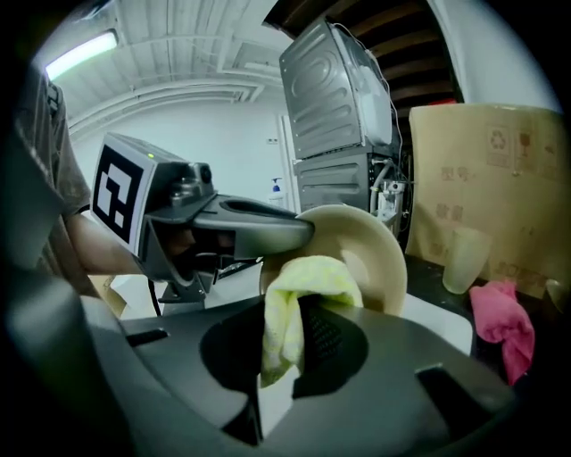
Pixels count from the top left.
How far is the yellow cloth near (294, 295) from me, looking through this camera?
~8 centimeters.
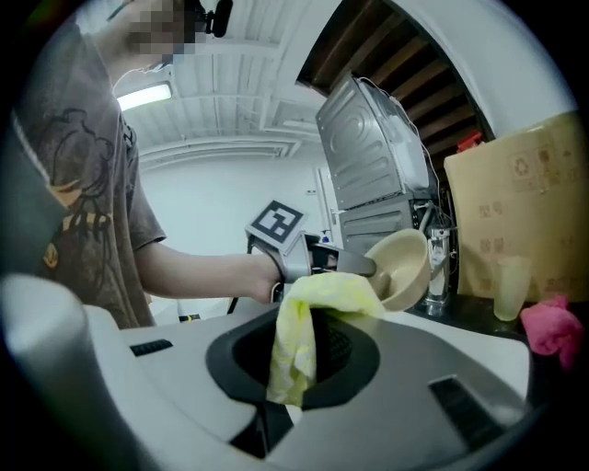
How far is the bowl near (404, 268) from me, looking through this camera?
~16 centimeters.
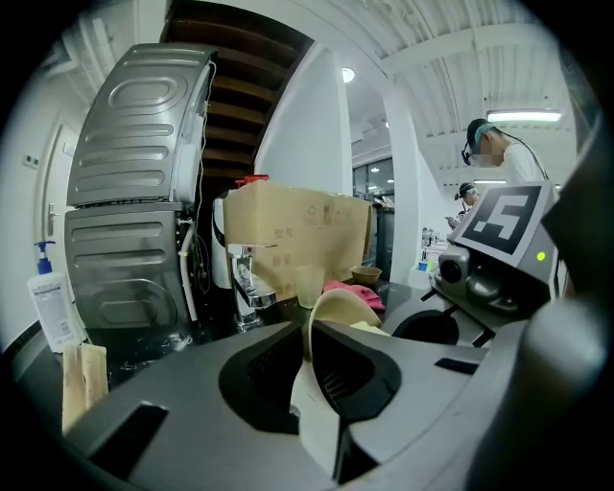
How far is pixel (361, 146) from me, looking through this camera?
~368 centimeters.
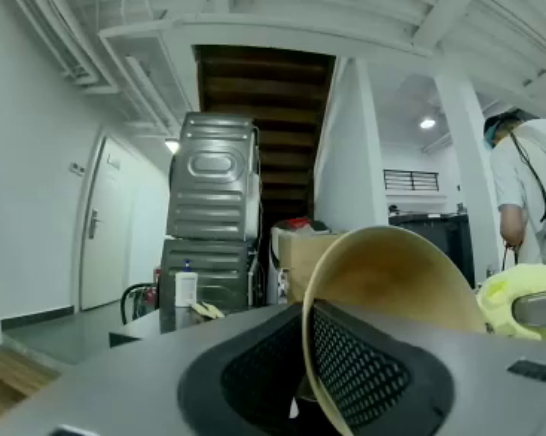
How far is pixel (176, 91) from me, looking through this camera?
~218 centimeters.
